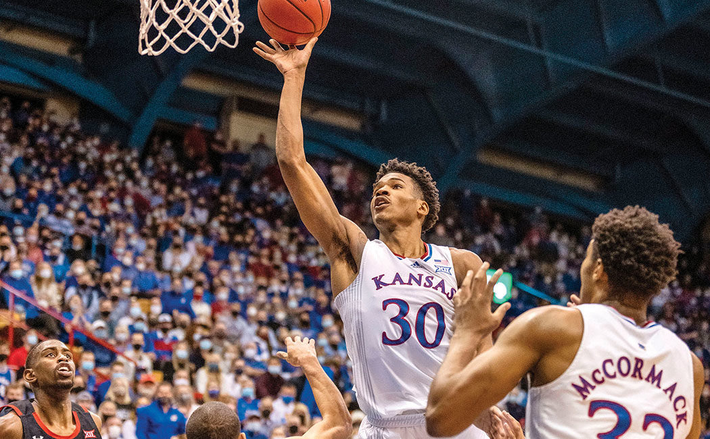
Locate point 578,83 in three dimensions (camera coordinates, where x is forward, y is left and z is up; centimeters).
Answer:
(1408, -387, 236)

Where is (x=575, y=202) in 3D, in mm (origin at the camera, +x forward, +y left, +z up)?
(18359, -4975, 390)

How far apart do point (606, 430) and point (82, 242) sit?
29.3 ft

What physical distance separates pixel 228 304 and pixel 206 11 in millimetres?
4761

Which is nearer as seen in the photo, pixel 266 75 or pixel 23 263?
pixel 23 263

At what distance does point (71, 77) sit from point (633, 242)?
13306 mm

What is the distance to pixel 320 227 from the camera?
3484 mm

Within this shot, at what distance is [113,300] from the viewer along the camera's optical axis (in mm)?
9492

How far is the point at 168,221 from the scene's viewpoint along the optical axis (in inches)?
480

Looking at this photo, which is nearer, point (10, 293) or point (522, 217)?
point (10, 293)

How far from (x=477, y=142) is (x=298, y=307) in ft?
19.4

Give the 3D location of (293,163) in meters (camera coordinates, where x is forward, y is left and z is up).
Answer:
(3.55, 0.27, 0.24)

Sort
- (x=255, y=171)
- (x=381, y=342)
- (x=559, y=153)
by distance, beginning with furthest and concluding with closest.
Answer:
(x=559, y=153) > (x=255, y=171) > (x=381, y=342)

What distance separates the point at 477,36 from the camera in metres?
13.9

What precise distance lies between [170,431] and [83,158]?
6324 millimetres

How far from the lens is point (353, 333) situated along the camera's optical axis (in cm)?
334

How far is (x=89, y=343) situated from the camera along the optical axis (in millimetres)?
8703

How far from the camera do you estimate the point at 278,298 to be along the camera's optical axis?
37.1 feet

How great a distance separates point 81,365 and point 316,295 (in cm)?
441

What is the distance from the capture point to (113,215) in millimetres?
11609

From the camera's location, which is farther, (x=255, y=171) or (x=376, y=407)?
(x=255, y=171)

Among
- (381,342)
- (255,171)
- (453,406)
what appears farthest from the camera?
(255,171)

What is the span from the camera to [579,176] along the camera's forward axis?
62.8 ft
